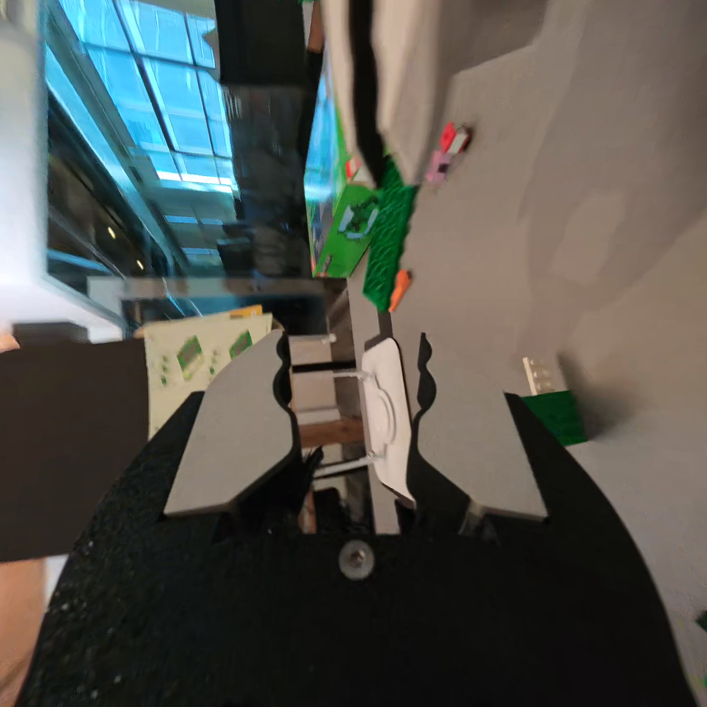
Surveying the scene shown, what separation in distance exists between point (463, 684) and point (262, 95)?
447.8 cm

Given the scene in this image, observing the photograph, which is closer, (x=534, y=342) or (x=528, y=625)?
(x=528, y=625)

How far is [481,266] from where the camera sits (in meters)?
0.255

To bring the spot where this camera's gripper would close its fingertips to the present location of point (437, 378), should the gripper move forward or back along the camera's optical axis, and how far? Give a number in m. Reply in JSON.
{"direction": "back", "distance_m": 0.047}

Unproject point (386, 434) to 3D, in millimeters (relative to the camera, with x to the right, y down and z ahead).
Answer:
(51, 127, 462)

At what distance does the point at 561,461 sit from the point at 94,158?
550.1 centimetres

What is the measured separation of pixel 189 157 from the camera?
14.844 feet

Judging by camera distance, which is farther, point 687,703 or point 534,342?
point 534,342

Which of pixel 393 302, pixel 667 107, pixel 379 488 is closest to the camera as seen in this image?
pixel 667 107

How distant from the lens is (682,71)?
0.431 ft

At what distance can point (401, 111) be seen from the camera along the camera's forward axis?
9.5cm

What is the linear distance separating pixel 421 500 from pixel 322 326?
4.177m

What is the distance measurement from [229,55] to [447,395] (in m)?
1.692

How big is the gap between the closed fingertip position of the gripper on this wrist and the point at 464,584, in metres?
0.109

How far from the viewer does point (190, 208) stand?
465.8 cm

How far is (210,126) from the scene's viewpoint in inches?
172.56

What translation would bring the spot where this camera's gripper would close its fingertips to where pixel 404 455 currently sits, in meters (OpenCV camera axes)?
(0.071, 0.153, 0.273)

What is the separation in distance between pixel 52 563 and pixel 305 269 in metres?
3.896

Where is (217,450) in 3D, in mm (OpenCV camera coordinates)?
(-33, 24, 72)

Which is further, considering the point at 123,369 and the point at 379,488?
the point at 379,488

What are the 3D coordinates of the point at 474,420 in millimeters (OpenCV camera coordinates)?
(33, 18, 81)

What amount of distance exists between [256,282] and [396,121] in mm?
4166

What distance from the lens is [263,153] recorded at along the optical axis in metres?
3.528

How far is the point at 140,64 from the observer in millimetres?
3631

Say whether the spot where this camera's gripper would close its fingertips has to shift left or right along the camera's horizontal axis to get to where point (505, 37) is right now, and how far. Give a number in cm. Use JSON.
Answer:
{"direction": "right", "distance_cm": 4.7}

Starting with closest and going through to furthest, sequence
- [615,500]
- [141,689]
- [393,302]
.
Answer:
[141,689] < [615,500] < [393,302]

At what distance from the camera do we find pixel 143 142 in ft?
14.242
